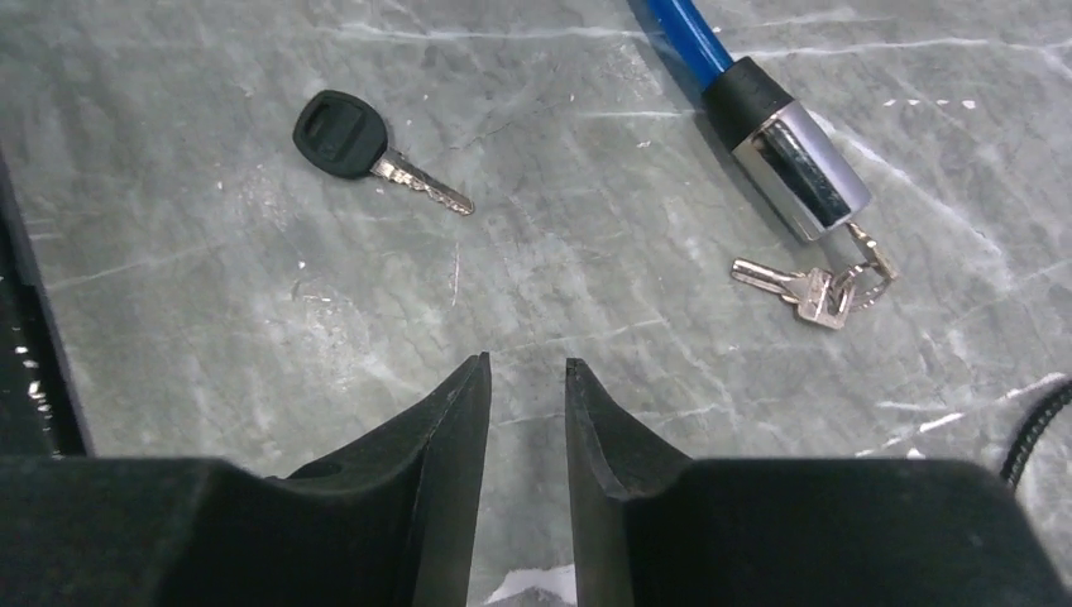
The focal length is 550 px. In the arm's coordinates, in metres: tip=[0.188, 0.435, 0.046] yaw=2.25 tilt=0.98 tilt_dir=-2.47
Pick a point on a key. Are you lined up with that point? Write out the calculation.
Key: at (340, 129)
Spot straight below the gripper: (527, 368)
Offset right in the picture ≈ -0.062 m
Offset up in the picture ≈ 0.077 m
Picture right, in the arm's axes = (cos(yaw), sin(yaw)) = (cos(2.25), sin(2.25)) = (-0.628, 0.778)
Picture up, in the arm's axes = (-sin(yaw), cos(yaw)) = (-0.778, -0.628)
Move = offset right · picture right + offset up · picture up = -0.062 · (-0.628, 0.778) + 0.077 · (-0.778, -0.628) = (-0.021, -0.097) m
New position = tip + move = (0.188, 0.435) + (-0.021, -0.097) = (0.167, 0.338) m
Distance to move = √((-0.021)² + (-0.097)²) = 0.099 m
Lined up (within 0.02 m)? 0.099 ≥ 0.02, so no
